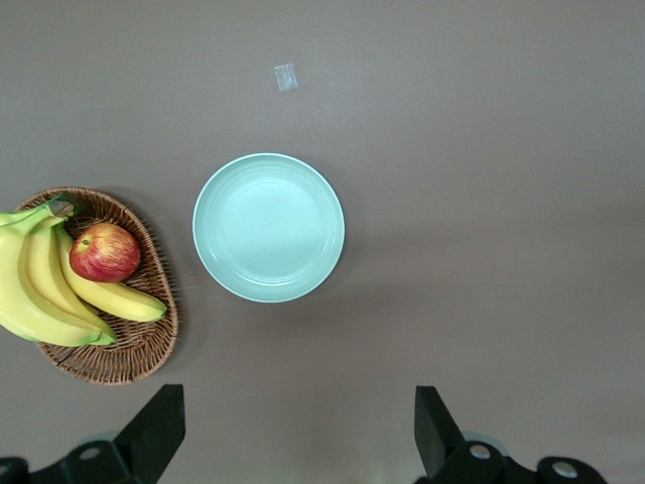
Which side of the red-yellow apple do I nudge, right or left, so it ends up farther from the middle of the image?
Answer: right
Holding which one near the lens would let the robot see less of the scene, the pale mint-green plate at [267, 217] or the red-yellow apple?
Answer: the pale mint-green plate
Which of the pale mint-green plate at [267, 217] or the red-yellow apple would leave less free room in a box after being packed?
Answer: the pale mint-green plate
